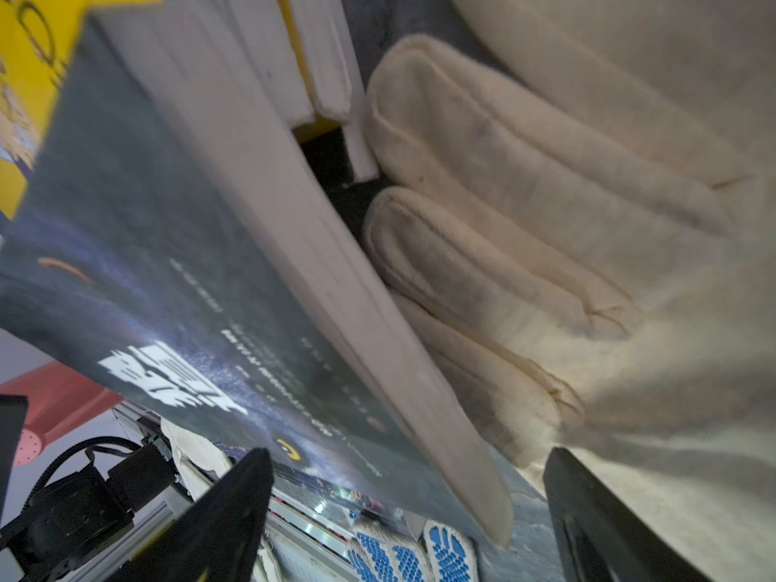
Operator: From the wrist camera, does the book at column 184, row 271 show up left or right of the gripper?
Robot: left
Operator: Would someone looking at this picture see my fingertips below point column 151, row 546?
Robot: no
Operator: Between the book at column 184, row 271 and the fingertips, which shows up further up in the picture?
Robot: the book at column 184, row 271
